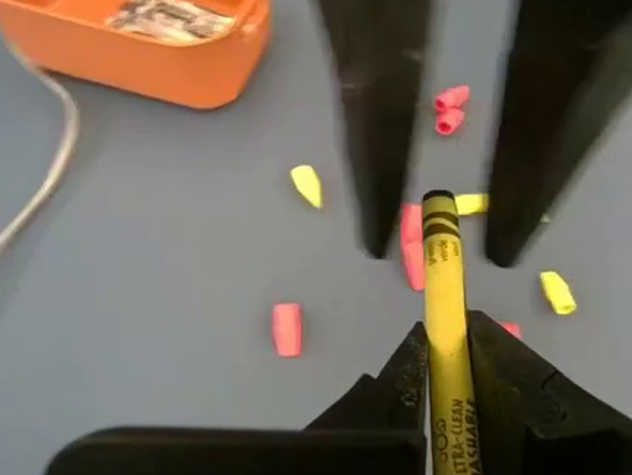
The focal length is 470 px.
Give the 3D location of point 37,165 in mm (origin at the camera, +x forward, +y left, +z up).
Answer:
(282, 151, 39)

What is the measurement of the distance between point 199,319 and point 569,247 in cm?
20.6

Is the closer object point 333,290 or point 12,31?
point 333,290

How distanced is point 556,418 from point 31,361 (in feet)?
0.80

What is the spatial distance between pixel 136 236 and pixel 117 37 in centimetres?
10.0

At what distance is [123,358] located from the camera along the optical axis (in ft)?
0.77

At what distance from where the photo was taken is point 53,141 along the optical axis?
0.947 feet

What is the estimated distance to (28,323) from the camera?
0.24m

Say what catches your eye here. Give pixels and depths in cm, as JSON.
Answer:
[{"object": "shaft", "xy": [450, 386], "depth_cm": 8.2}, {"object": "yellow crayon", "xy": [442, 282], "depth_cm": 9.6}]

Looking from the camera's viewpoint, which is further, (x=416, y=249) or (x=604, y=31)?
(x=416, y=249)

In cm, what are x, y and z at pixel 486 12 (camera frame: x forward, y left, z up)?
(33.7, -12.6, 16.5)

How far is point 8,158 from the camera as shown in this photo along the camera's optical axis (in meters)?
0.28

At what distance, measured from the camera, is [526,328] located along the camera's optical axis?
234 millimetres

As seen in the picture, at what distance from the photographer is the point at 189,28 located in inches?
12.42

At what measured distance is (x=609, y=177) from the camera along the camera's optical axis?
27.4cm

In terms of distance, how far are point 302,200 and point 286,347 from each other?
0.274ft

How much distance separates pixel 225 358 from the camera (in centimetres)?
23.2

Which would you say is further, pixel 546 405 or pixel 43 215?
pixel 43 215
